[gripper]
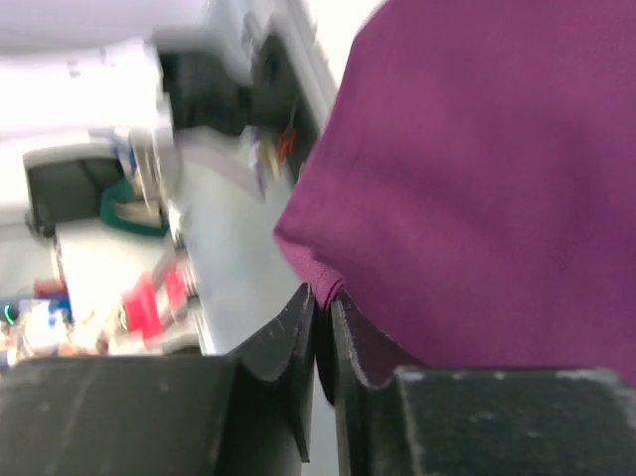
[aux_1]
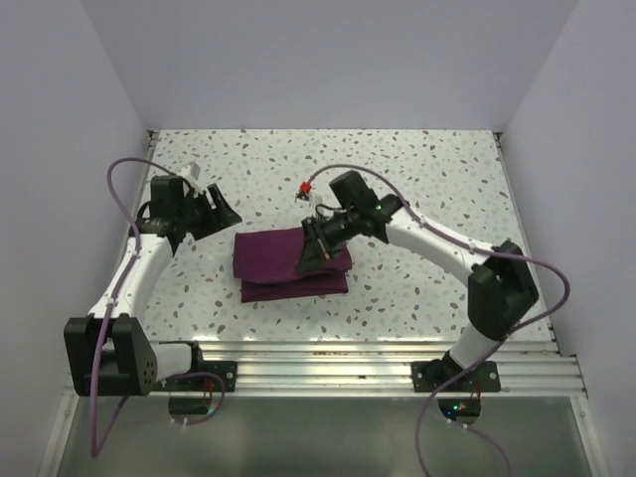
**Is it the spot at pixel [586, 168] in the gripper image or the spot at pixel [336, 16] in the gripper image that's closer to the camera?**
spot at pixel [586, 168] in the gripper image

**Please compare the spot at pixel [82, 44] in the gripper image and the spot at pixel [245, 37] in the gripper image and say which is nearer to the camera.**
spot at pixel [245, 37] in the gripper image

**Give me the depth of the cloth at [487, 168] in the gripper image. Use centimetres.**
21.0

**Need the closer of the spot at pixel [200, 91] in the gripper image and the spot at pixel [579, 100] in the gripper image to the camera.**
spot at pixel [579, 100] in the gripper image

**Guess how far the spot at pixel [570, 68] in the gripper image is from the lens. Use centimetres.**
18.3

